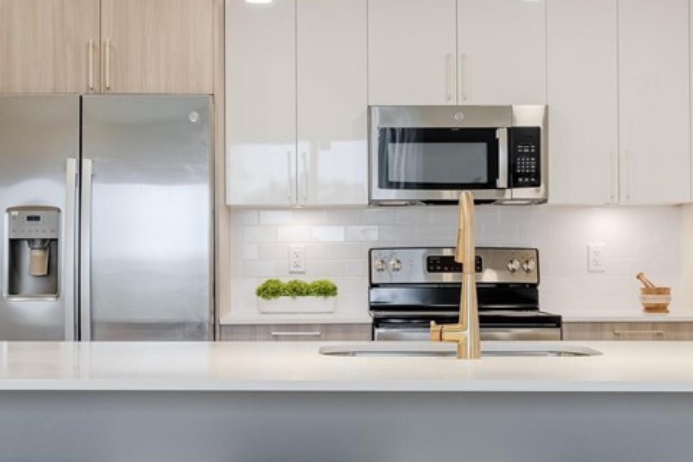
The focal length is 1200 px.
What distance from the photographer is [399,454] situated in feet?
9.05

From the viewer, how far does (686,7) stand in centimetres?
509

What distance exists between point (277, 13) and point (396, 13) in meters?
0.50

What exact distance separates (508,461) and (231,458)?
2.09 feet

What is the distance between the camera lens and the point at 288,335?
4.86m

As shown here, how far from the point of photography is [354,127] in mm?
5094

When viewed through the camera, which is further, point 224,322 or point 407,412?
point 224,322

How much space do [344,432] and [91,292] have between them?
82.0 inches

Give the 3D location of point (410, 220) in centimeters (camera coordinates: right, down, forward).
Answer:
(29, -5, 538)

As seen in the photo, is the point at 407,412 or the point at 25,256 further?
the point at 25,256

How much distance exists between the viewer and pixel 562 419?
9.02 feet

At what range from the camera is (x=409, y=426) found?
108 inches

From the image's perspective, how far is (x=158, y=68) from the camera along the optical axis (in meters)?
4.79

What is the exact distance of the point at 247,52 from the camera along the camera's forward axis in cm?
507

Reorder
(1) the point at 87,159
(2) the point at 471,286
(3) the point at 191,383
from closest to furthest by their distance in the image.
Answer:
(3) the point at 191,383, (2) the point at 471,286, (1) the point at 87,159

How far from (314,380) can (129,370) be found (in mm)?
430

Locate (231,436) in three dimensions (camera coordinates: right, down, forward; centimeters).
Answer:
(-26, 47, 277)

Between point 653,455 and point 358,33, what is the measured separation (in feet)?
9.15

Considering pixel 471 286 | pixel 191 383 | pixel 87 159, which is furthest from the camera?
pixel 87 159

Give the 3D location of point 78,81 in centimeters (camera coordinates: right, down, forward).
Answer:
(-106, -59, 477)

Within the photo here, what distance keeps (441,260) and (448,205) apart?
0.83 feet

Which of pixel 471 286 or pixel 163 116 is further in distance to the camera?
pixel 163 116

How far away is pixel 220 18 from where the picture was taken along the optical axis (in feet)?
16.2
